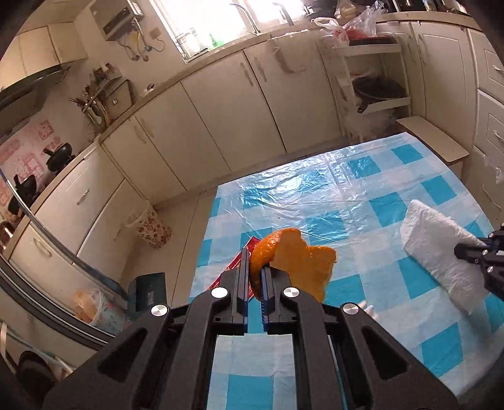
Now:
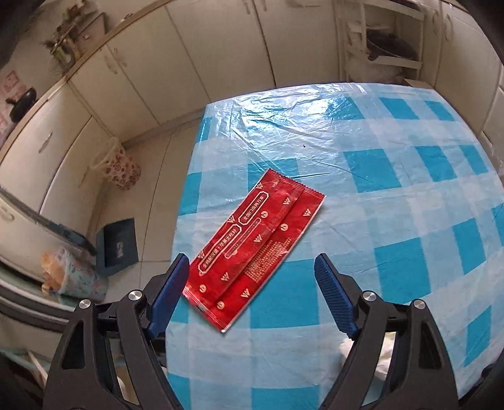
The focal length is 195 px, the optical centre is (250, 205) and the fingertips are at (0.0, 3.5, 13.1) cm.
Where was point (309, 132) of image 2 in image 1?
[284, 206]
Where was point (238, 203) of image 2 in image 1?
[232, 259]
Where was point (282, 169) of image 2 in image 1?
[261, 236]
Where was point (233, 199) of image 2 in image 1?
[230, 257]
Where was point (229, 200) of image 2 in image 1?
[227, 257]
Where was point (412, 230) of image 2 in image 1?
[352, 269]
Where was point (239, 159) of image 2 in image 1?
[236, 230]
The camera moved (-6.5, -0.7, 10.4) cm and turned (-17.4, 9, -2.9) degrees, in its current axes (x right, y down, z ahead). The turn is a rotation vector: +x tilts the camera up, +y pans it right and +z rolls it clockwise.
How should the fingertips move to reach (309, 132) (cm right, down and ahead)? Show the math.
In image 1: (284, 206)
Lens distortion: too large to triangulate
Estimated depth ≈ 22.3 cm
Right of the camera ≈ 7.3 cm
Down from the camera ≈ -9.1 cm
Offset = (right, down, depth) − fingertips = (7.3, -9.1, 22.3) − (0.0, 3.5, 13.1) = (7.3, -12.6, 9.2) cm
Is that point where the fingertips would close? no
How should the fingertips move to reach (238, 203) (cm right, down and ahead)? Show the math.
In image 1: (232, 259)
Lens distortion: small
Without the rotation = (232, 259) rotated by (17.4, -9, 2.9) degrees = (200, 197)
Parallax in x = 200 − 238 = -38 px
Pixels from centre = 200 − 250 = -50 px
Depth = (focal length × move right − pixels from centre × move ahead) / parallax = (195 × (-6.5) − (-50) × 10.4) / (-38) = (-1267.5 − (-520)) / (-38) = -747.5 / (-38) = 19.7 cm
Right of the camera = (x − centre x) × depth / focal length = (238 − 250) × 19.7 / 195 = -1.2 cm
Down from the camera = (y − centre y) × depth / focal length = (203 − 205) × 19.7 / 195 = -0.2 cm
Offset = (right, down, depth) − fingertips = (-1.2, -0.2, 19.7) − (0.0, 3.5, 13.1) = (-1.2, -3.7, 6.6) cm
Is that point where the fingertips would close? no
